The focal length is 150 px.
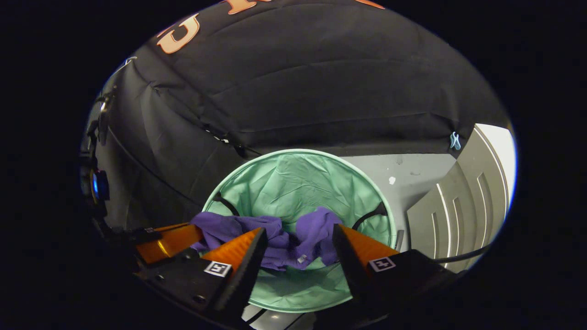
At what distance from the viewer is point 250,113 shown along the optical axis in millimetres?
768

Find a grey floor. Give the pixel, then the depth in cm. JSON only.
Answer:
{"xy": [413, 178], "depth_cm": 69.0}

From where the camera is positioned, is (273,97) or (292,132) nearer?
(273,97)

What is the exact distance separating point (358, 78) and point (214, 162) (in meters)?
0.975

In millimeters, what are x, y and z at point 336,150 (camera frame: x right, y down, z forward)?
(293, -145, 987)

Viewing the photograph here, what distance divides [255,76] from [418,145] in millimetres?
1101

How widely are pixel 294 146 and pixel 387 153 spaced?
0.662 metres

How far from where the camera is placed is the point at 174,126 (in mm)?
590

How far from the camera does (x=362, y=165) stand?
901 millimetres

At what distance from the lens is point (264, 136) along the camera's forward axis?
96.2 cm

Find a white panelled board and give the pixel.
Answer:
(463,201)

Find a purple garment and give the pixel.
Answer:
(275,238)

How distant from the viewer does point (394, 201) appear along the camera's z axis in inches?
26.92

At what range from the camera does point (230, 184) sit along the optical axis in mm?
332

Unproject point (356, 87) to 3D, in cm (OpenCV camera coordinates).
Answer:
(28.0, -42.4, 53.1)

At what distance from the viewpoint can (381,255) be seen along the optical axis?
8.2 centimetres

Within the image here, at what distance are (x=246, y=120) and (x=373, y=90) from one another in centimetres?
74.1

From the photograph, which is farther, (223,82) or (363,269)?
(223,82)

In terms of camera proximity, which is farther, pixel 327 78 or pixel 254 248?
pixel 327 78

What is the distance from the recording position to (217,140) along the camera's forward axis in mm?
868

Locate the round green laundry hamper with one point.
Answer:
(293, 183)
